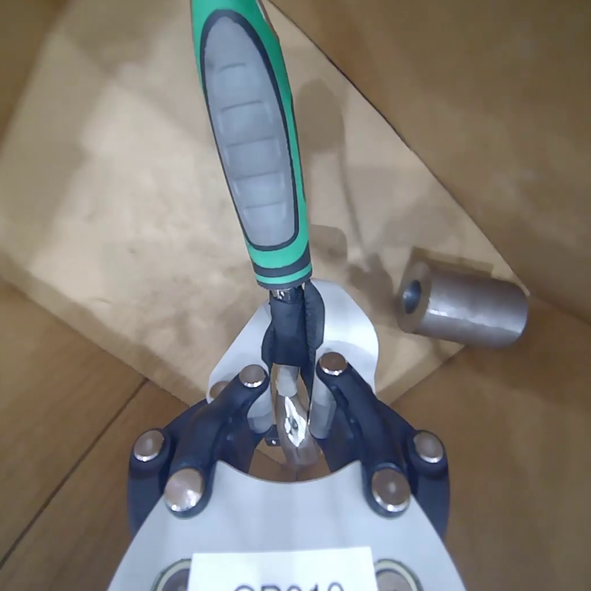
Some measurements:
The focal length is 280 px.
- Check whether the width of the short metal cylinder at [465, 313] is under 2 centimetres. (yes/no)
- no
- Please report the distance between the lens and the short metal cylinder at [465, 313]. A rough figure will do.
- ~0.13 metres
